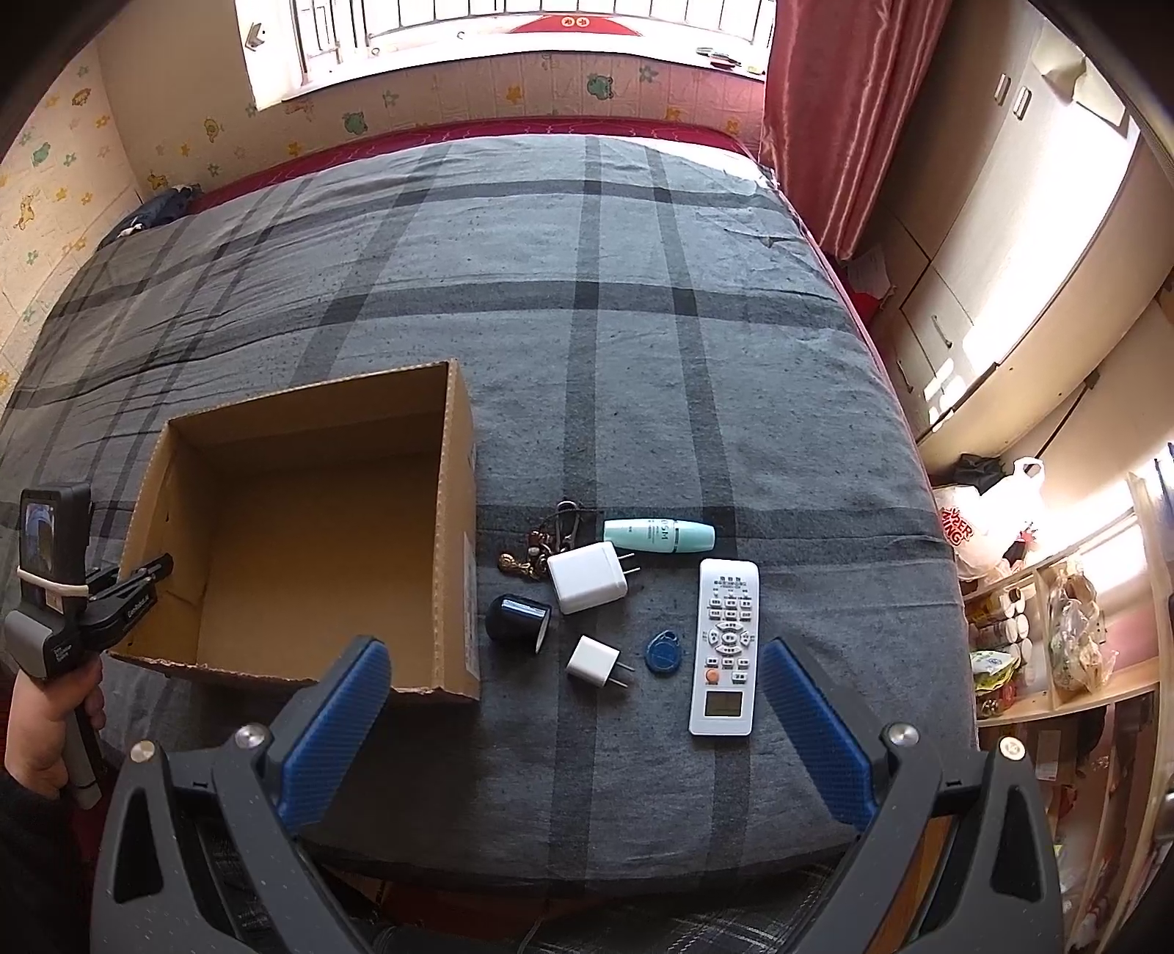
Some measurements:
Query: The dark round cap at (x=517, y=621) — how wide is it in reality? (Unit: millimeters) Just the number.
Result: 44
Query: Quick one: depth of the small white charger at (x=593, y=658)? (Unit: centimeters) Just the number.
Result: 30.0
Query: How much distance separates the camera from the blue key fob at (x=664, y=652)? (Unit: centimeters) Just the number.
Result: 31.9
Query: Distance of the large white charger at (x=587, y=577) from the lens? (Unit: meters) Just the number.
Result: 0.325
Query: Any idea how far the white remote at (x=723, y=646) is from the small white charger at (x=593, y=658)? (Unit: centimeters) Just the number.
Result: 9.6
